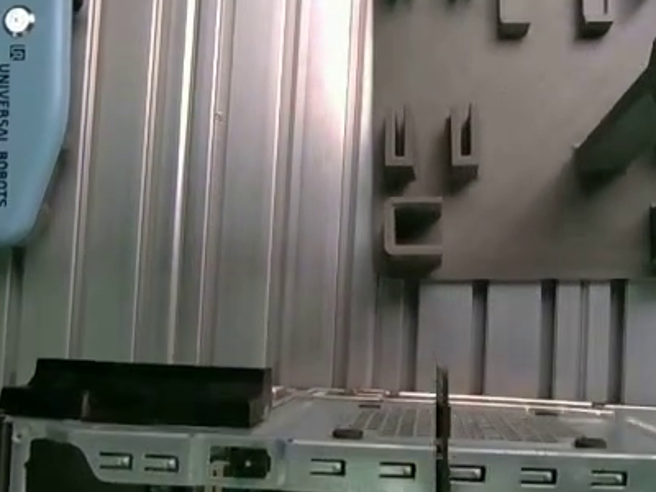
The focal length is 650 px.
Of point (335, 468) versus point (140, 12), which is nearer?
point (335, 468)

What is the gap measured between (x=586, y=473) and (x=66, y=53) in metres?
0.349

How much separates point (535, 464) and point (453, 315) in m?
0.180

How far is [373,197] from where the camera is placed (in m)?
0.382

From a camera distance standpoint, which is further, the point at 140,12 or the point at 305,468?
the point at 140,12

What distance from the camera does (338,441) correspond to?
20.5 cm

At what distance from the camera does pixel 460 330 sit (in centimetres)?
36.7

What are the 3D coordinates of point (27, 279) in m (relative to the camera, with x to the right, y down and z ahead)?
(-0.179, 0.021, 0.409)

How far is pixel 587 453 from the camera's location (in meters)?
0.190

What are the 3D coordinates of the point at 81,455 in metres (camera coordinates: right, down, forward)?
(-0.087, 0.074, 0.234)

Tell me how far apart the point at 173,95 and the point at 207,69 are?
2.6 cm

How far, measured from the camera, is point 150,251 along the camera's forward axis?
1.314 feet

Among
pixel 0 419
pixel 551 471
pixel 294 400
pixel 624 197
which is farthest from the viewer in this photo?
pixel 624 197

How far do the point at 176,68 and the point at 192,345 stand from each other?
0.167 m

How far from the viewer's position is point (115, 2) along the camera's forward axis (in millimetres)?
425

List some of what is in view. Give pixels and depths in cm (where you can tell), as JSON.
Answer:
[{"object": "case wall", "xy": [535, 474], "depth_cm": 19.1}, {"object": "ram", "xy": [440, 451]}]

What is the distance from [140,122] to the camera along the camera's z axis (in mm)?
412

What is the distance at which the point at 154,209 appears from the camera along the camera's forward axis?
15.89 inches
